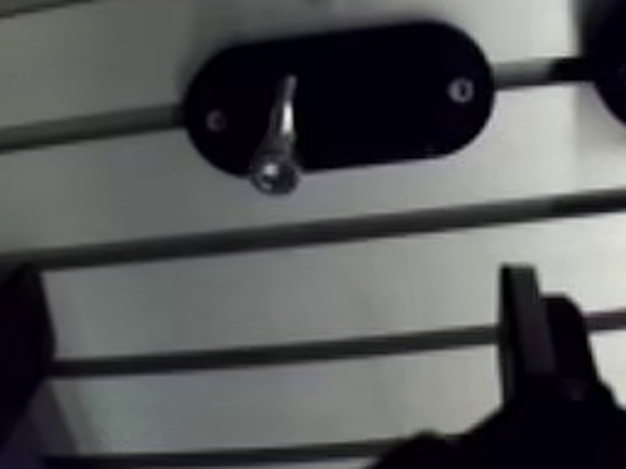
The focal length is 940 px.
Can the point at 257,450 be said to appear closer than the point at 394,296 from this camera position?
No

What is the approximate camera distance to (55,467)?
405mm

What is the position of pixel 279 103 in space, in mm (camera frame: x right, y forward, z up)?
(-10, 292, 41)

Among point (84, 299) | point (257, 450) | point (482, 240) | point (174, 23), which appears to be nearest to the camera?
point (174, 23)

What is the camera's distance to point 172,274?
0.35 metres

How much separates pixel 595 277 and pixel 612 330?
2.6 centimetres

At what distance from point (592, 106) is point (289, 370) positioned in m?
0.15

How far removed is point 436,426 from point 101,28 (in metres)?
0.20

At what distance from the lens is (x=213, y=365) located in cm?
37.3

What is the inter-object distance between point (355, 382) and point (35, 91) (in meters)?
0.17

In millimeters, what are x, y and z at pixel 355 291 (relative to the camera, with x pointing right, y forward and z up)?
(16, 349, -21)

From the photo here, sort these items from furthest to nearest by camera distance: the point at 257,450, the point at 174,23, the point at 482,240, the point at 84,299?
the point at 257,450, the point at 84,299, the point at 482,240, the point at 174,23

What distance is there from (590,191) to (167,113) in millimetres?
155

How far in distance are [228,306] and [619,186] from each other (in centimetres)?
15.3

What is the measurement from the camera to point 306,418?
0.38 m

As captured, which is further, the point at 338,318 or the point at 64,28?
the point at 338,318

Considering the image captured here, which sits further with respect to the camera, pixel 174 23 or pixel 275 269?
pixel 275 269

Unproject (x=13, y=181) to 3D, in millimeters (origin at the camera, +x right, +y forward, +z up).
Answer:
(-115, 346, 19)

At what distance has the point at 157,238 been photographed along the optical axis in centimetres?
35.3

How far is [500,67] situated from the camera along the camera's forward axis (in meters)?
0.31

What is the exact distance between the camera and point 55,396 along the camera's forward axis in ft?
1.27

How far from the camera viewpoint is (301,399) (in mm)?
373

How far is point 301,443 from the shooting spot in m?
0.38
